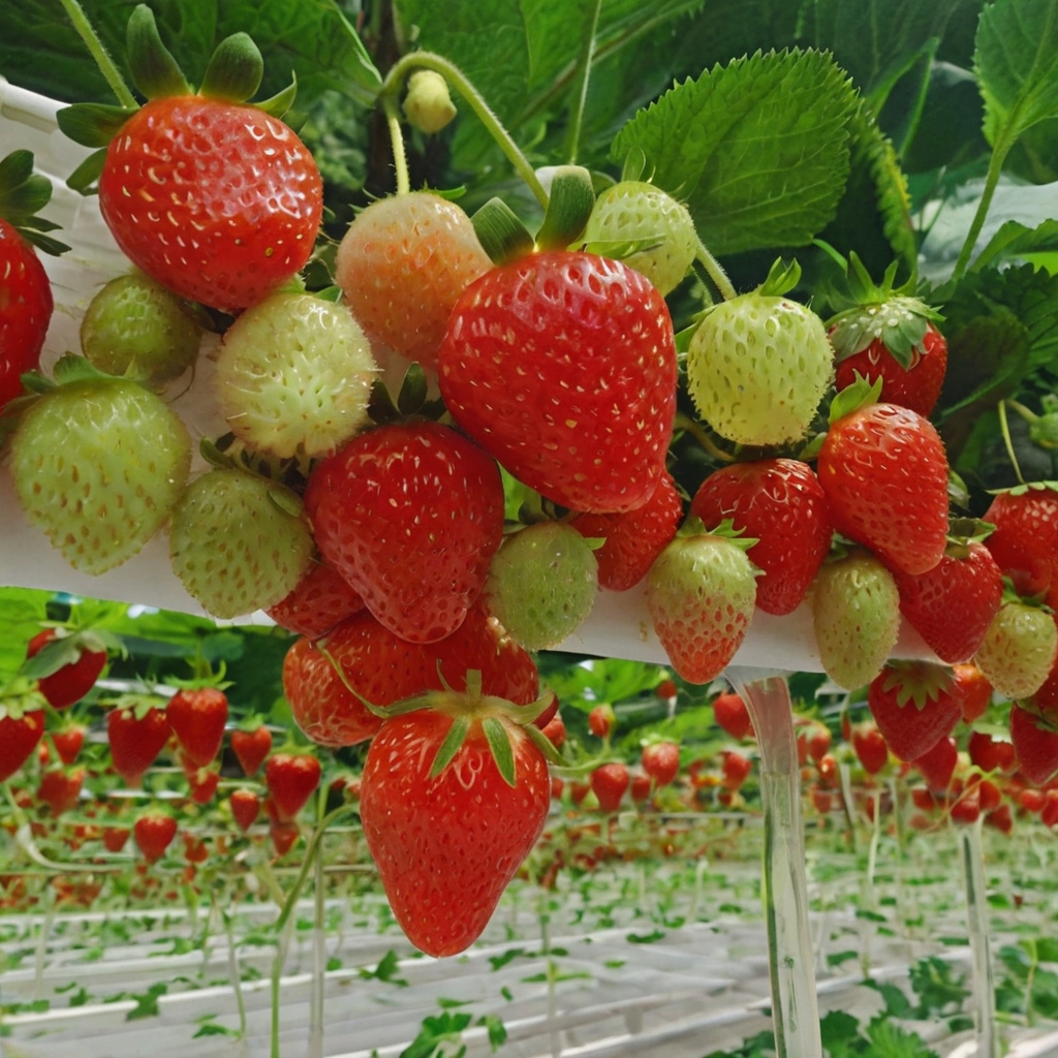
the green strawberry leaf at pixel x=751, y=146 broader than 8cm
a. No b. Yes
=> a.
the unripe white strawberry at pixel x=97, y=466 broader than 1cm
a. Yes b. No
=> a.
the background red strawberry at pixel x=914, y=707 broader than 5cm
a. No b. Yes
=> a.
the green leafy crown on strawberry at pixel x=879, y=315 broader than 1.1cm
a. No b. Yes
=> b.
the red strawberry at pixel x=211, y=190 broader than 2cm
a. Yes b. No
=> a.
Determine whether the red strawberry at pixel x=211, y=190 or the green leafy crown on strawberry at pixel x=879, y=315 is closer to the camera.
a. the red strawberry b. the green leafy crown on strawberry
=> a.
